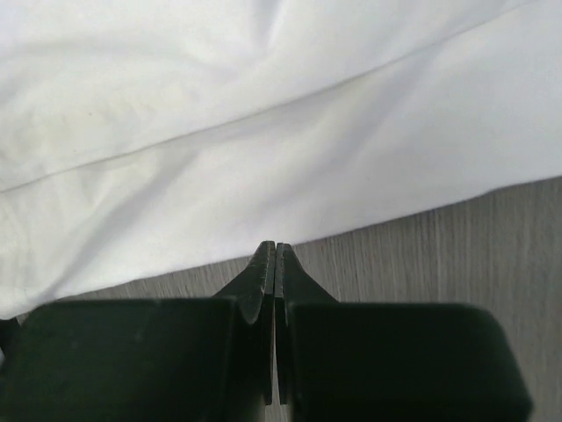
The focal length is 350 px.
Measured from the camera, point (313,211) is 20.9 centimetres away.
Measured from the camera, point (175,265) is 22.0 centimetres away.
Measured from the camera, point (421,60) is 18.3 centimetres away.
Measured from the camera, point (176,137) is 19.7 centimetres away.
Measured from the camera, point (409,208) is 20.7 centimetres away.
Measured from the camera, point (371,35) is 18.0 centimetres away.
